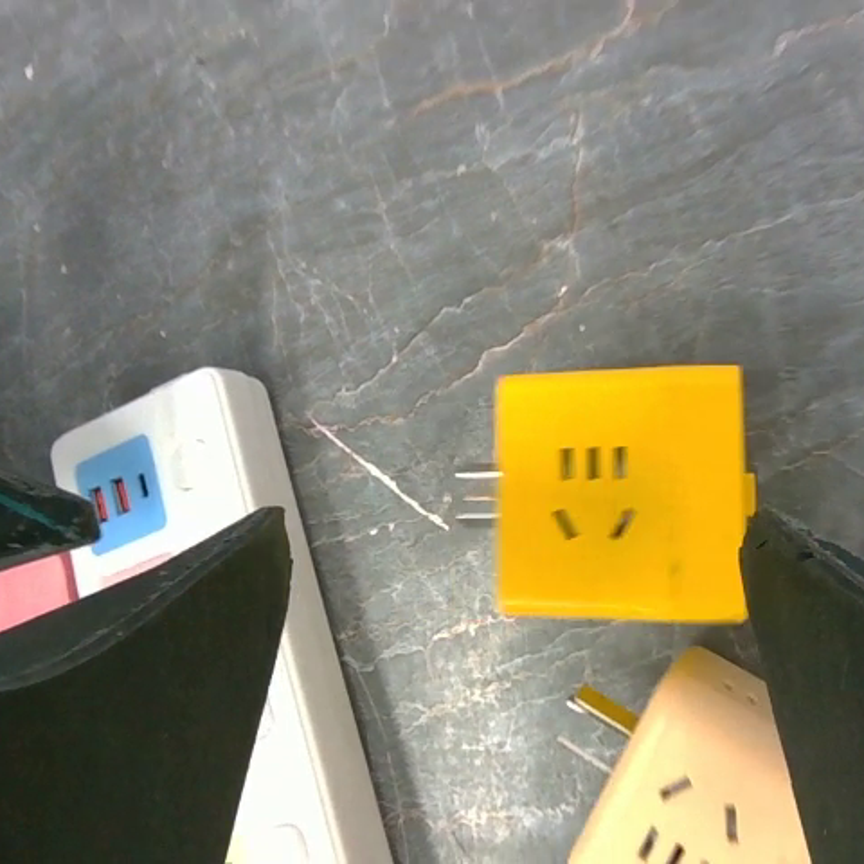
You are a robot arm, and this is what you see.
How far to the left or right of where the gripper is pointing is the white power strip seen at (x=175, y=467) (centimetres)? Left 11.5 cm.
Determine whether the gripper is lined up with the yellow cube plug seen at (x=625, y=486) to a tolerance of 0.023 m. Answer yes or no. No.
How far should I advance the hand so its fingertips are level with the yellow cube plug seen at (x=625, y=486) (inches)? 0.9 in.
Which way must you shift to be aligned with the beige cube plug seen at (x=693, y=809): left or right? Right.
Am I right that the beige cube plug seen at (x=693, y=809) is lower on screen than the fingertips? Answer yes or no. Yes.
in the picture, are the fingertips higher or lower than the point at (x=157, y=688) Higher.
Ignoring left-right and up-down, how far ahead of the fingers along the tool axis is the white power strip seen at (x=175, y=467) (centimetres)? 7.4 cm.
